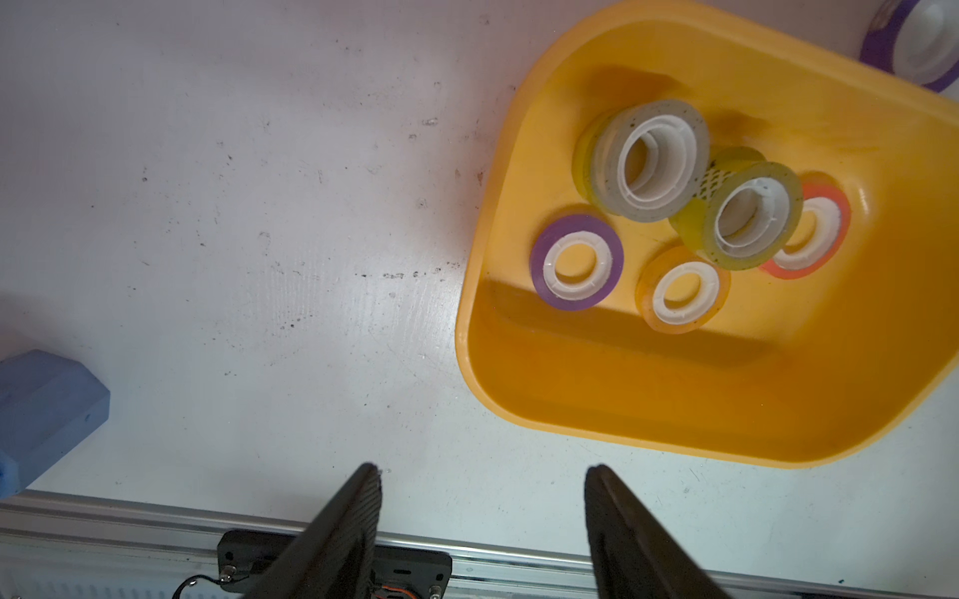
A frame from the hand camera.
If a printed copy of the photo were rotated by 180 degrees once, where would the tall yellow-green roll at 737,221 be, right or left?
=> left
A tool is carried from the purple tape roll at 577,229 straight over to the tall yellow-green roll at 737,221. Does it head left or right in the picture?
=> right
